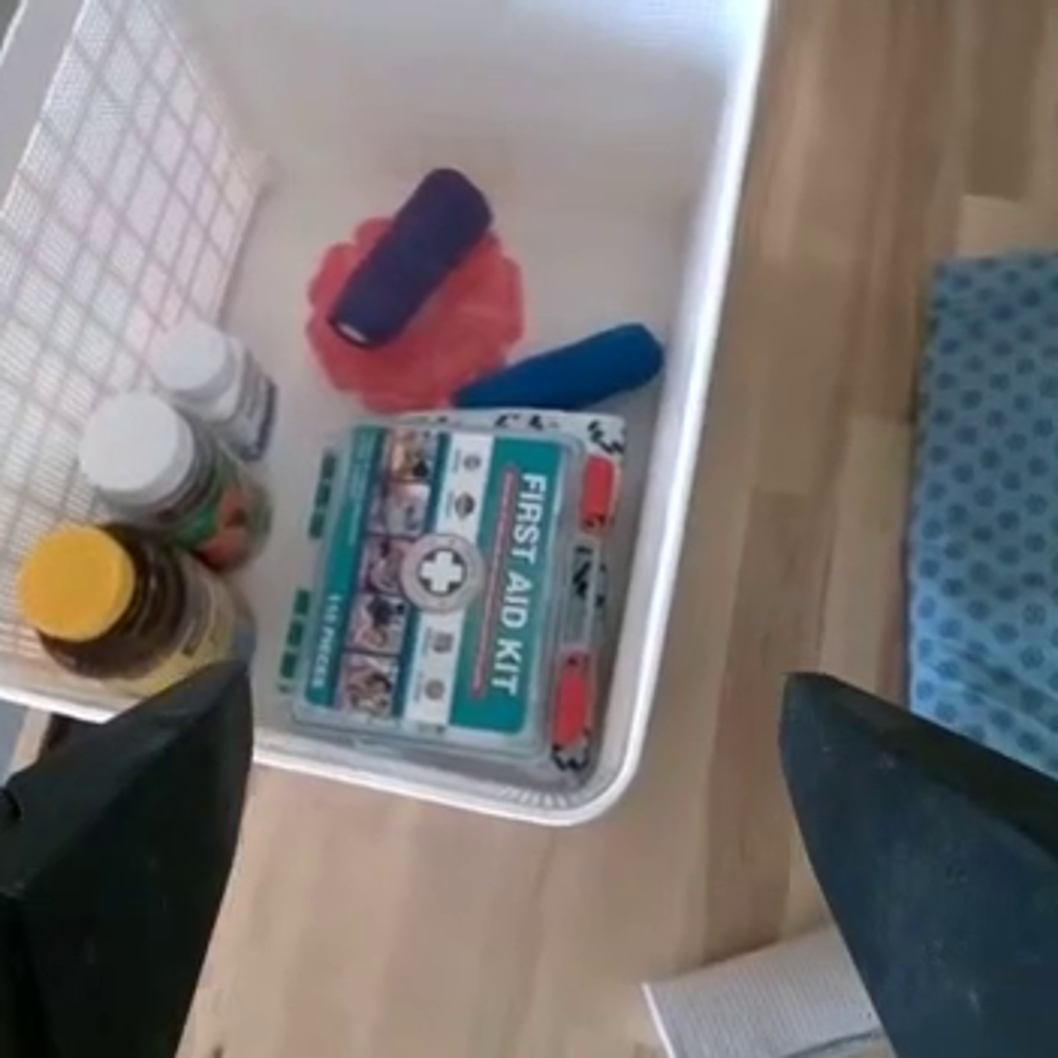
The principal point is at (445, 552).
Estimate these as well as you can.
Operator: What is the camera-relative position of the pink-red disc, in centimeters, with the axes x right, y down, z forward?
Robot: [1.5, -12.9, 53.4]
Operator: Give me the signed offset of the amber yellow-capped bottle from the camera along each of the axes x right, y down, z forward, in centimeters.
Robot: [-14.1, 1.6, 40.6]
